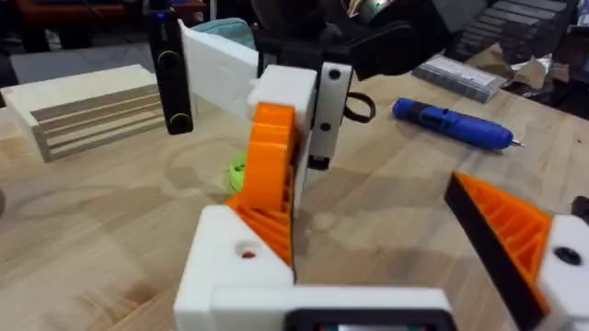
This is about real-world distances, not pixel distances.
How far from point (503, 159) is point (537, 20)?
1195 millimetres

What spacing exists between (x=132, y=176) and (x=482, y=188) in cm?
37.9

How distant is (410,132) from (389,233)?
267mm

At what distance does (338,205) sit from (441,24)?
22.8cm

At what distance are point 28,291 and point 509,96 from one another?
3.180 feet

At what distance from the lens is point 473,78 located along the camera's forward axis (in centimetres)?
77.2

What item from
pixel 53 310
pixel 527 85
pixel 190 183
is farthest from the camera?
pixel 527 85

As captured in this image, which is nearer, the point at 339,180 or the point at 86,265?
the point at 86,265

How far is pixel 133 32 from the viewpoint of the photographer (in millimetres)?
1470

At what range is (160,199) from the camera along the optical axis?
1.261 feet

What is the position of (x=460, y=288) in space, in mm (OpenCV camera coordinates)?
(174, 123, 345)

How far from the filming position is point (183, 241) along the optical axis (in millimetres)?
342

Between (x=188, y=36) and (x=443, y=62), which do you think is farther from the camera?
(x=443, y=62)

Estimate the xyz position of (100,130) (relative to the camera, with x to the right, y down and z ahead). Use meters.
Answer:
(-0.257, -0.052, 0.450)

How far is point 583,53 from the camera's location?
1443mm

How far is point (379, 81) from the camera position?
77.4cm

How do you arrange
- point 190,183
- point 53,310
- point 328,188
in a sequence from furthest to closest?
point 328,188 → point 190,183 → point 53,310

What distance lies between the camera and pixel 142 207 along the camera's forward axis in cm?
37.0

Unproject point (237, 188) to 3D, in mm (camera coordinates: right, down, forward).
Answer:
(-65, 24, 403)

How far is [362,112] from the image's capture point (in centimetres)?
63.6

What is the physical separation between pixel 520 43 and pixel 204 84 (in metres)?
1.623

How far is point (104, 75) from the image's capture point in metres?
0.493

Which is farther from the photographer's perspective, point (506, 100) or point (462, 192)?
point (506, 100)
